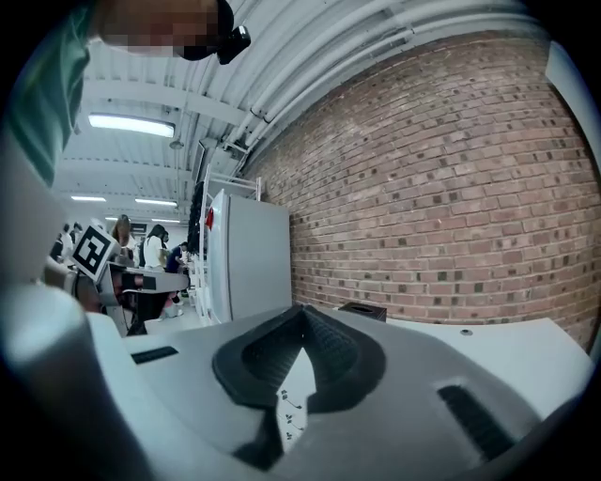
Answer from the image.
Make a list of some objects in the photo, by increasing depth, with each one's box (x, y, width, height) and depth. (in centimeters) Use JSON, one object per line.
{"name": "black box", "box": [339, 302, 48, 20], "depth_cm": 53.4}
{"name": "white metal rack", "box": [193, 164, 69, 161], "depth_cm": 129.4}

